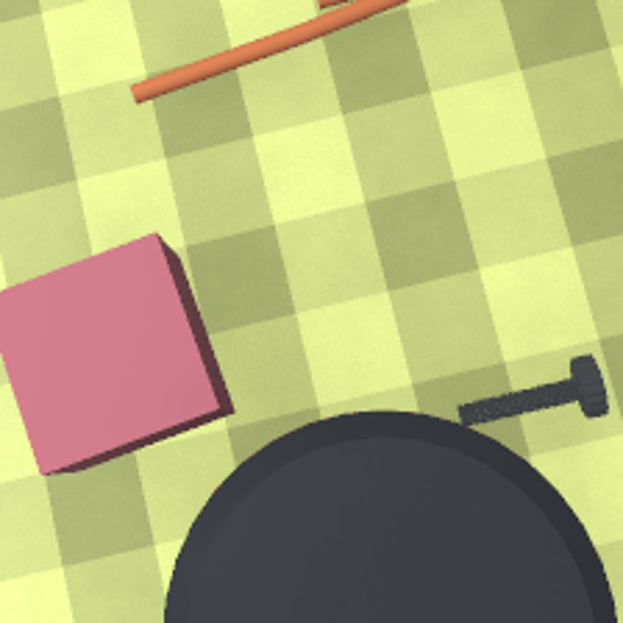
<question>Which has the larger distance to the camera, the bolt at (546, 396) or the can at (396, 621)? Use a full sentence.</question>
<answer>Between the bolt at (546, 396) and the can at (396, 621), the more distant from the lens is the bolt.</answer>
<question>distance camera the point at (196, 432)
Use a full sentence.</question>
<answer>The point at (196, 432) sits 31.4 cm from the camera.</answer>
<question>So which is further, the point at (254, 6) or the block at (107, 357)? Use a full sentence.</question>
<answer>Of the point at (254, 6) and the block at (107, 357), the camera is farther from the point at (254, 6).</answer>
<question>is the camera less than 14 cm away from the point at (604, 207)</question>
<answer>nope</answer>
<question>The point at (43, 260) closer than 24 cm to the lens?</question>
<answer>nope</answer>
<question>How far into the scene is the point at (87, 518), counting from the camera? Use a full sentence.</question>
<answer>The point at (87, 518) has a depth from the camera of 31.3 cm.</answer>
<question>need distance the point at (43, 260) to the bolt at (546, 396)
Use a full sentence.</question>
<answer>The real-world distance between the point at (43, 260) and the bolt at (546, 396) is approximately 12.6 cm.</answer>
